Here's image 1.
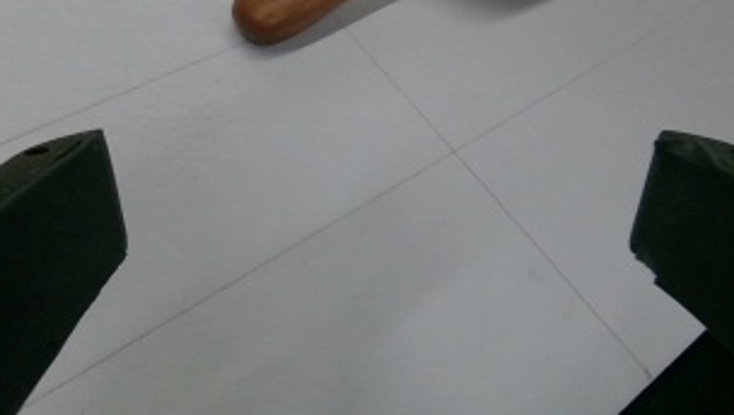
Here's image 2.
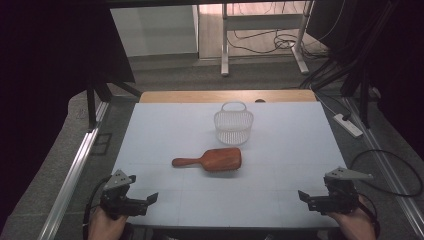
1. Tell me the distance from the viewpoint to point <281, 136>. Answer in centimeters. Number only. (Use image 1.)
21
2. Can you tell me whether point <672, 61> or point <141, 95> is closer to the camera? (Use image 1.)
point <141, 95>
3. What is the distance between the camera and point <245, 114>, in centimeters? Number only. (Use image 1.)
21
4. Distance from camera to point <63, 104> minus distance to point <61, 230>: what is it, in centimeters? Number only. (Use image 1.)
13
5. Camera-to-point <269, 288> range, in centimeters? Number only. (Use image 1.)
18
